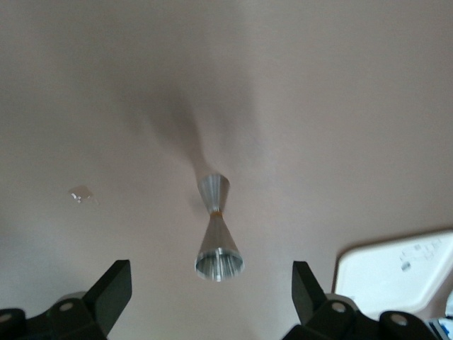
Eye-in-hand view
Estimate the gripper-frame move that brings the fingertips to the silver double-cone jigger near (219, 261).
Right 0.1 centimeters; down 3.2 centimeters; forward 9.9 centimeters

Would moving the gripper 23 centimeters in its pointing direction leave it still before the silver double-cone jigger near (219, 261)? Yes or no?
No

